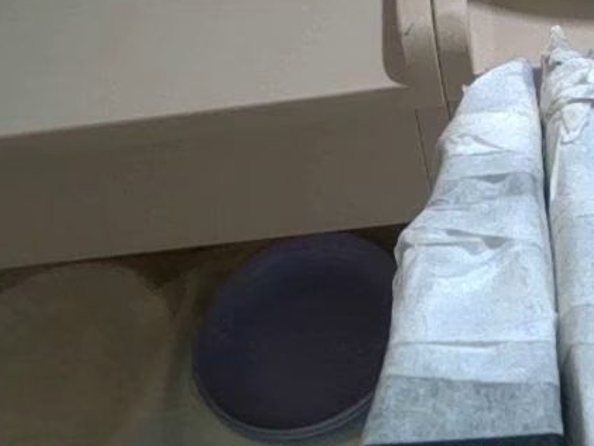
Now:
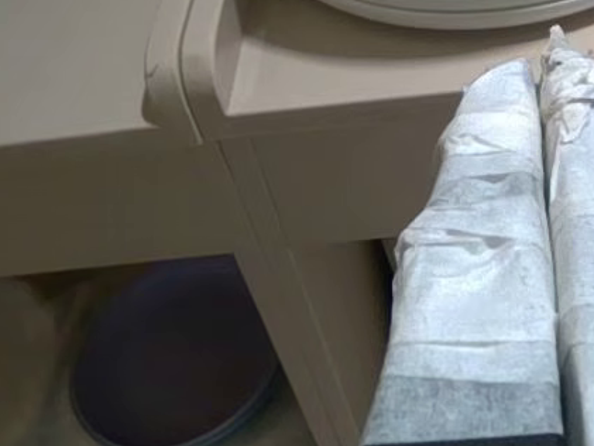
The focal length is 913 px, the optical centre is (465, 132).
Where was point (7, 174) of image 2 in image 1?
[242, 134]
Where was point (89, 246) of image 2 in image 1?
[297, 211]
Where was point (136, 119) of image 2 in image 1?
[381, 78]
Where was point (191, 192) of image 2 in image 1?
[412, 154]
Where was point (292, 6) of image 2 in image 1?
out of view
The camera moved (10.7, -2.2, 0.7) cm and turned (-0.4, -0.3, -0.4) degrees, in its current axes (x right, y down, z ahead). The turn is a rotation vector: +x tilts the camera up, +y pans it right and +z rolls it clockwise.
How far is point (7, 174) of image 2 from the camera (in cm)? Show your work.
In image 1: (242, 134)
Lens distortion: small
Corrected for the turn = (242, 134) rotated by (0.4, 0.3, 0.4) degrees = (247, 126)
Shift in x = 247 - 7 = 240 px
Pixels from centre = 247 - 465 = -218 px
Depth = (focal length * move right - pixels from centre * move ahead) / shift = (913 * 10.7 - (-218) * 0.7) / 240 = (9769.1 - (-152.6)) / 240 = 9921.7 / 240 = 41.3 cm
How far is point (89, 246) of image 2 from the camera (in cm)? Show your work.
In image 1: (297, 211)
Lens distortion: small
Corrected for the turn = (297, 211) rotated by (0.4, 0.3, 0.4) degrees = (302, 203)
Shift in x = 302 - 89 = 213 px
Pixels from centre = 302 - 465 = -163 px
Depth = (focal length * move right - pixels from centre * move ahead) / shift = (913 * 10.7 - (-163) * 0.7) / 213 = (9769.1 - (-114.1)) / 213 = 9883.2 / 213 = 46.4 cm
